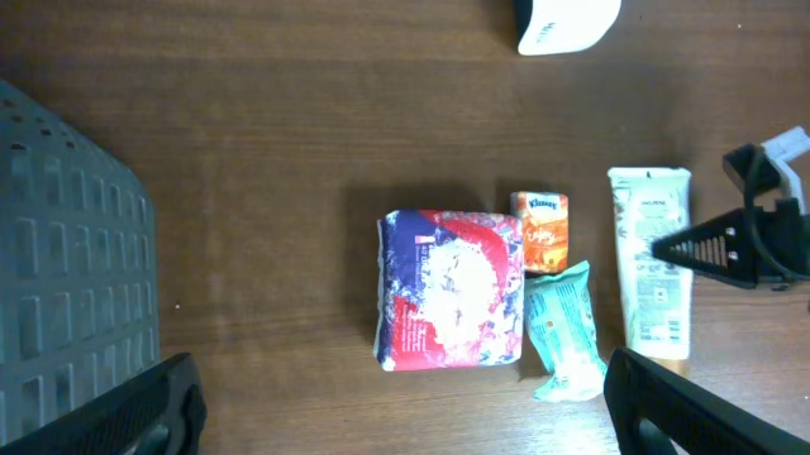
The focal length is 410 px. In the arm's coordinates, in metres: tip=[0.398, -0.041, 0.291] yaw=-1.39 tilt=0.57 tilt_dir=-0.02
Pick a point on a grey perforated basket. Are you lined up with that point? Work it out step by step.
Grey perforated basket: at (80, 341)
Spot straight below the gripper: (365, 296)
Error right in the picture ≈ -0.167 m
Error up in the picture ≈ -0.018 m
Picture right, in the arm's axes = (cos(yaw), sin(yaw)) = (cos(-1.39), sin(-1.39)) = (0.180, -0.984)
Picture up, in the arm's axes = (-sin(yaw), cos(yaw)) = (0.984, 0.180)
Move = error right × picture right + error up × picture up = -0.167 × (0.180, -0.984) + (-0.018) × (0.984, 0.180) = (-0.048, 0.161) m
Goal = tip + move = (0.398, -0.041) + (-0.048, 0.161) = (0.350, 0.120) m
Length of the move = √((-0.048)² + 0.161²) = 0.168 m
Lined up (within 0.02 m)? 0.168 ≥ 0.02, so no
